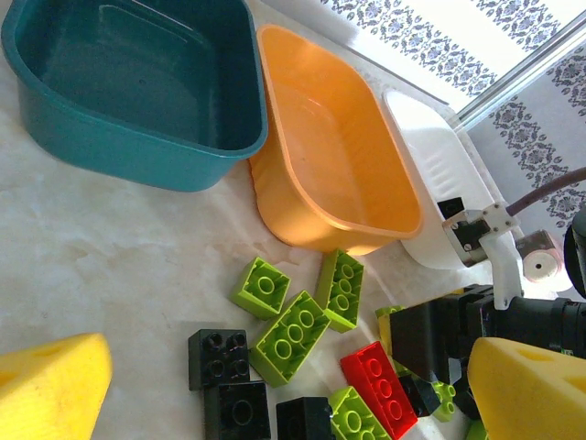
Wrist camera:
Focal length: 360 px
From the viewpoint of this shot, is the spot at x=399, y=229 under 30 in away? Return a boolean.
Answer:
True
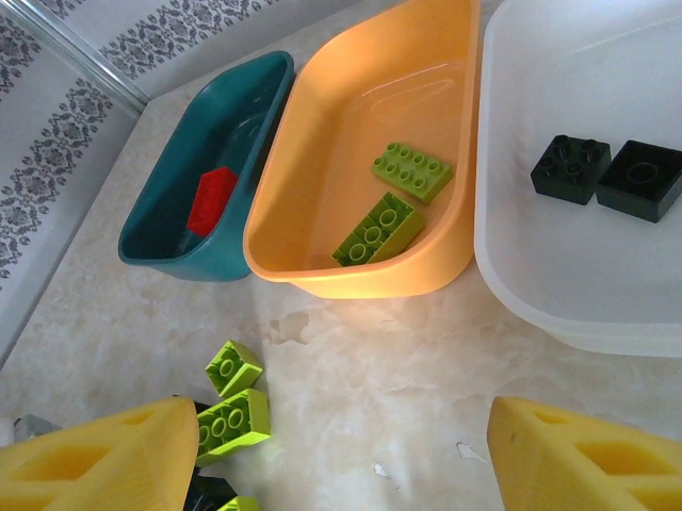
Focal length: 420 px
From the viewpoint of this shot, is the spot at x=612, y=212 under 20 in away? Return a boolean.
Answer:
True
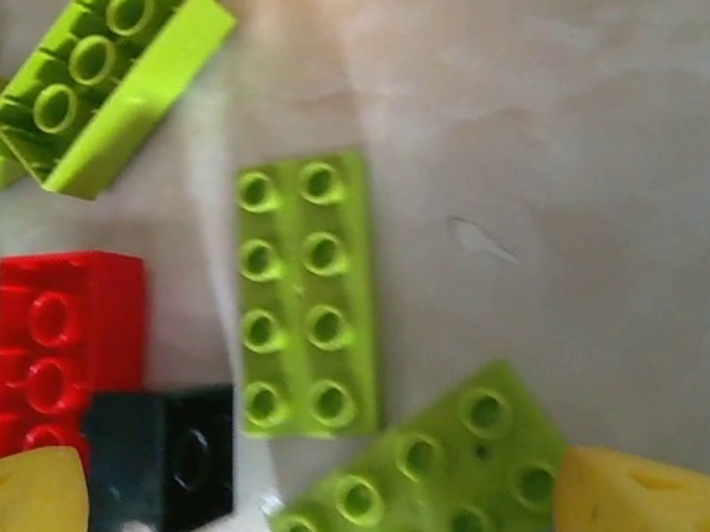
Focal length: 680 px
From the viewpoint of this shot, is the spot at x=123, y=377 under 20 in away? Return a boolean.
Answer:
True
